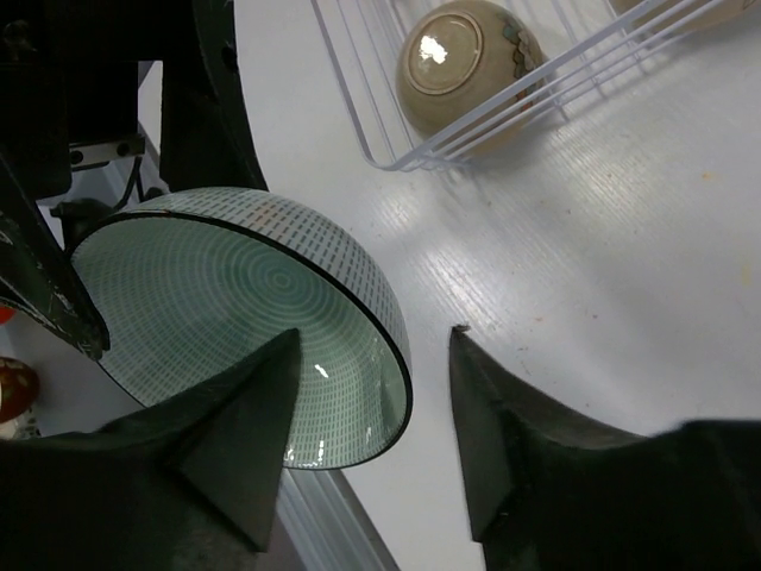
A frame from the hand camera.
how far sideways is the pale teal patterned bowl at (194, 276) from the tool tip
A rough figure will do. Answer: left 0.06m
